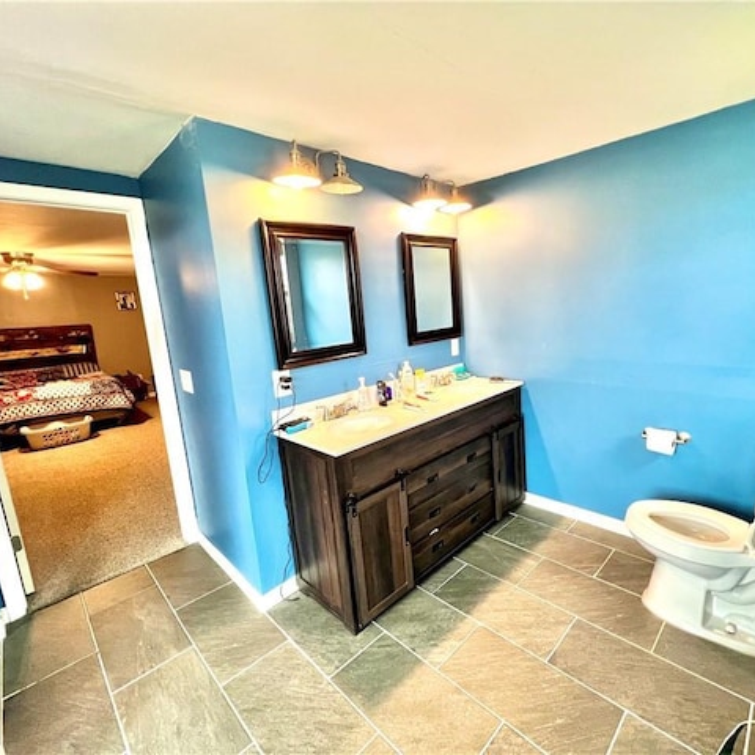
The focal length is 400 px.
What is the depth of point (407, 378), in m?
2.459
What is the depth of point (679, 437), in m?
2.117
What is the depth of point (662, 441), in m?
2.152
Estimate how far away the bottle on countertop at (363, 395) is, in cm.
225.2
